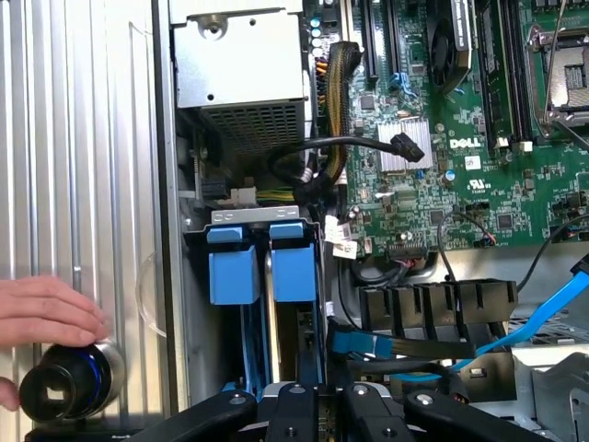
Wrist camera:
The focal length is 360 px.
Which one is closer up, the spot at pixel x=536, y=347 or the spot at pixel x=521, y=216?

spot at pixel x=536, y=347

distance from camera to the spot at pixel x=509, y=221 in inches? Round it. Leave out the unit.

13

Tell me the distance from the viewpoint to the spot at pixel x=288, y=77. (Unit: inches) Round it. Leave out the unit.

7

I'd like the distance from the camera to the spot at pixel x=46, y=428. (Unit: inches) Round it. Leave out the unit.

13

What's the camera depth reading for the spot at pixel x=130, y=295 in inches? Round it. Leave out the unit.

14

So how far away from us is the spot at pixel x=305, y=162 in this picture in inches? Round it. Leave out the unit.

13

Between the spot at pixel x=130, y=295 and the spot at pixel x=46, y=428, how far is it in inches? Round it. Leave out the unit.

6

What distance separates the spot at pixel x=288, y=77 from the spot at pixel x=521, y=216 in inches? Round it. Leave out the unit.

10

